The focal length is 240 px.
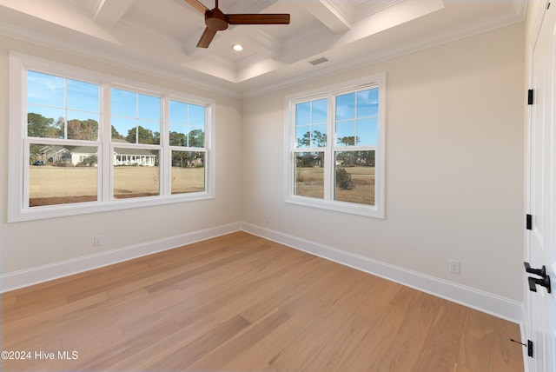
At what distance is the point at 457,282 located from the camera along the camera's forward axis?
96.7 inches

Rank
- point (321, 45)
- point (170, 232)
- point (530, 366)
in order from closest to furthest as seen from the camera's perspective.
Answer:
point (530, 366) < point (321, 45) < point (170, 232)

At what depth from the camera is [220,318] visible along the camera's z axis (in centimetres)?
216

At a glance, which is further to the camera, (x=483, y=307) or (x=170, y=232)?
(x=170, y=232)

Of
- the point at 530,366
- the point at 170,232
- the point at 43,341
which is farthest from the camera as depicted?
the point at 170,232

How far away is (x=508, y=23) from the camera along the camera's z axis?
2152mm

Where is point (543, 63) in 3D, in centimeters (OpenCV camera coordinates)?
(136, -63, 124)

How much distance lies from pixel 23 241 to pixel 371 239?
3979 millimetres

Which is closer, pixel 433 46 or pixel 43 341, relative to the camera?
pixel 43 341

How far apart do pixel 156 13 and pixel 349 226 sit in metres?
3.47

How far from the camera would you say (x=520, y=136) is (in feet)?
6.92

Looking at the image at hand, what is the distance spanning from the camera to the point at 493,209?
226 centimetres

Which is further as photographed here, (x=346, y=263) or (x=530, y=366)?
(x=346, y=263)

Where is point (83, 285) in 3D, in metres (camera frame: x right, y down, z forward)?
(-2.13, 1.09, 2.66)

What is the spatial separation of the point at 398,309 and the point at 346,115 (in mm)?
2440

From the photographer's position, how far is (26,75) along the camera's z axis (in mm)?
2637

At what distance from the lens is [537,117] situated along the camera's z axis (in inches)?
56.3

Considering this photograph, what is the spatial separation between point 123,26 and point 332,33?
2450 millimetres

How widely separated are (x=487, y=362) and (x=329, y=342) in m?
1.09

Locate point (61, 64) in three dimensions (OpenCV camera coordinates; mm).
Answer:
(-2478, -1386, 2771)

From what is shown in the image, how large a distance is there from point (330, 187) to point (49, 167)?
355 centimetres

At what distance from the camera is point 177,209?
3.95m

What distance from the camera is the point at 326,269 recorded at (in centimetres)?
317
